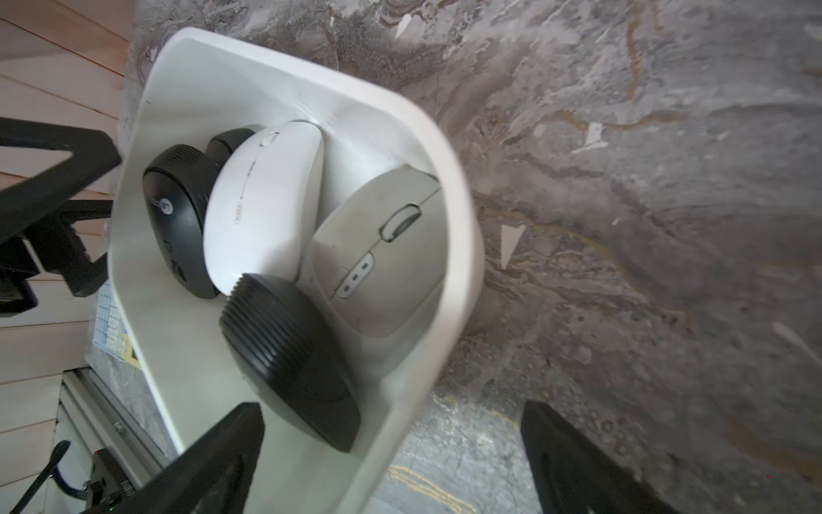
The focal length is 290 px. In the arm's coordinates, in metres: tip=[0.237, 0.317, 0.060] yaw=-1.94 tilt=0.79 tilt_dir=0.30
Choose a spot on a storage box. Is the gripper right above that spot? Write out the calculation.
Storage box: at (147, 147)
Spot straight below the gripper: (452, 379)
Gap right in the picture ≈ -0.183 m
Gap up in the picture ≈ 0.127 m
Picture right, in the arm's axes = (cos(yaw), sin(yaw)) = (cos(-1.94), sin(-1.94)) = (-0.361, -0.933)
Picture up, in the arm's axes = (-sin(yaw), cos(yaw)) = (0.933, -0.361)
Move = gap right × picture right + gap up × picture up = -0.183 × (-0.361, -0.933) + 0.127 × (0.933, -0.361) = (0.185, 0.125) m
Goal = tip + move = (0.237, 0.317) + (0.185, 0.125) = (0.422, 0.442) m
Length of the move = √(0.185² + 0.125²) = 0.223 m
Lined up (within 0.02 m)? 0.223 ≥ 0.02, so no
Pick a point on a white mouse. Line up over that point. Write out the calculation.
White mouse: at (263, 199)
Spot straight below the gripper: (452, 379)
Gap right in the picture ≈ -0.071 m
Gap up in the picture ≈ 0.079 m
Picture right, in the arm's axes = (cos(yaw), sin(yaw)) = (cos(-1.94), sin(-1.94)) = (-0.361, -0.933)
Picture up, in the arm's axes = (-sin(yaw), cos(yaw)) = (0.933, -0.361)
Move = gap right × picture right + gap up × picture up = -0.071 × (-0.361, -0.933) + 0.079 × (0.933, -0.361) = (0.099, 0.038) m
Goal = tip + move = (0.237, 0.317) + (0.099, 0.038) = (0.336, 0.355) m
Length of the move = √(0.099² + 0.038²) = 0.106 m
Lined up before moving (within 0.02 m)? 0.106 ≥ 0.02, so no
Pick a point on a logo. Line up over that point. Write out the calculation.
Logo: at (167, 207)
Spot straight below the gripper: (452, 379)
Gap right in the picture ≈ -0.141 m
Gap up in the picture ≈ 0.083 m
Picture right, in the arm's axes = (cos(yaw), sin(yaw)) = (cos(-1.94), sin(-1.94)) = (-0.361, -0.933)
Picture up, in the arm's axes = (-sin(yaw), cos(yaw)) = (0.933, -0.361)
Move = gap right × picture right + gap up × picture up = -0.141 × (-0.361, -0.933) + 0.083 × (0.933, -0.361) = (0.128, 0.102) m
Goal = tip + move = (0.237, 0.317) + (0.128, 0.102) = (0.365, 0.419) m
Length of the move = √(0.128² + 0.102²) = 0.164 m
Lined up before moving (within 0.02 m)? 0.164 ≥ 0.02, so no
